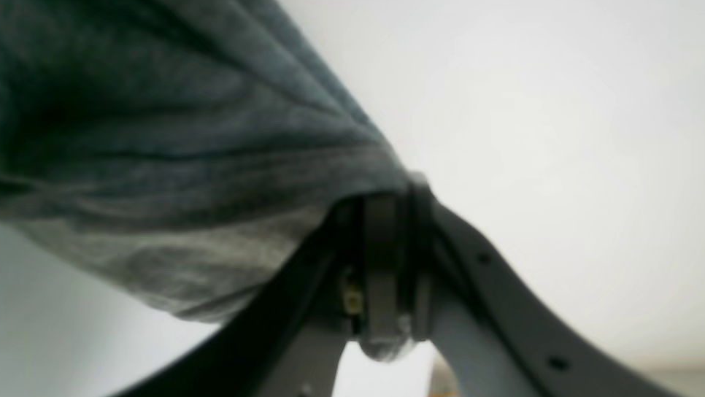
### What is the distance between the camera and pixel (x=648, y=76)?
I'd say 536 millimetres.

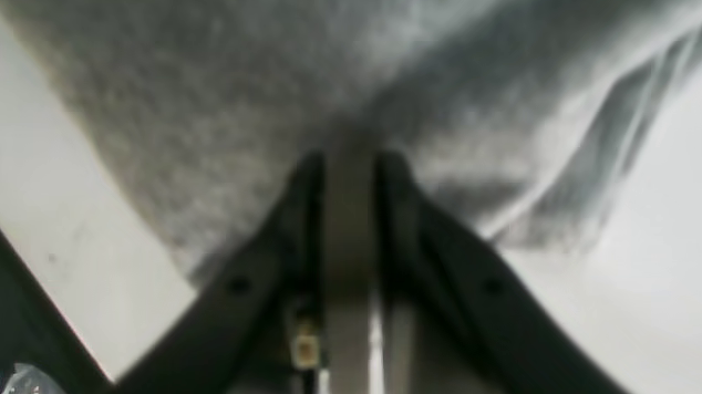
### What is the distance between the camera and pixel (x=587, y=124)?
I'd say 124 millimetres.

